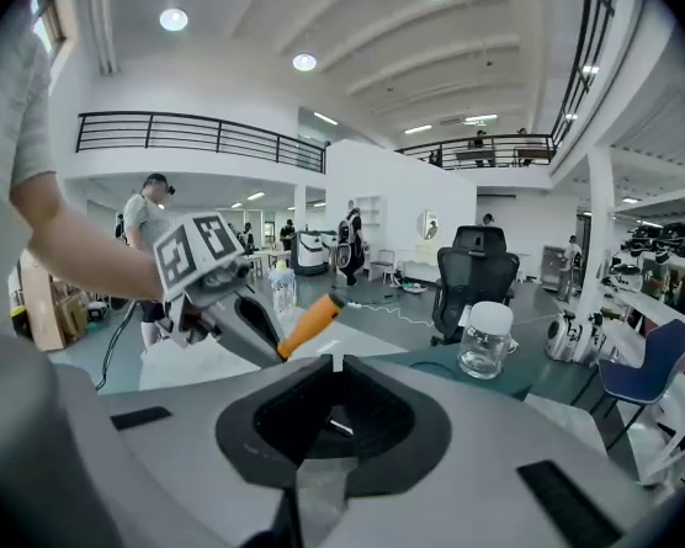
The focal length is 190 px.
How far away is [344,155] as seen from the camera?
4.591 meters

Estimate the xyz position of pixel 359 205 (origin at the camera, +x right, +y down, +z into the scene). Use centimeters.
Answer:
(42.7, -174.6, 450.1)

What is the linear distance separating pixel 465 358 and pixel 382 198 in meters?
4.321

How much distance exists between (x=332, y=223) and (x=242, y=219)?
12.659ft

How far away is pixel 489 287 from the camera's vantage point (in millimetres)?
1050

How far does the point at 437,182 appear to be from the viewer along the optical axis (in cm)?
325.2

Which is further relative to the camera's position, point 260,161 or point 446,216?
point 260,161

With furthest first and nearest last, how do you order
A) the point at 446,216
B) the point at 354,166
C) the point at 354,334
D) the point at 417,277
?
the point at 354,166
the point at 417,277
the point at 446,216
the point at 354,334

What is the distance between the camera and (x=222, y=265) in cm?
19.7

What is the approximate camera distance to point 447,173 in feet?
10.146

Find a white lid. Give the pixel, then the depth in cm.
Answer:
(490, 318), 22.8 cm

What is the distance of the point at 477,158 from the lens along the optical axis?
3948 millimetres

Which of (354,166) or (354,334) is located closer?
(354,334)

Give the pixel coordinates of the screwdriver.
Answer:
(311, 324)

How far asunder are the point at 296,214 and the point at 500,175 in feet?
17.938

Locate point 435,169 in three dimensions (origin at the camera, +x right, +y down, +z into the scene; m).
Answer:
(1.895, -2.102, 3.215)

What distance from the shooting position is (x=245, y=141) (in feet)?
11.471

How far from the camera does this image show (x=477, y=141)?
3993 millimetres

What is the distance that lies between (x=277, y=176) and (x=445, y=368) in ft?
16.862
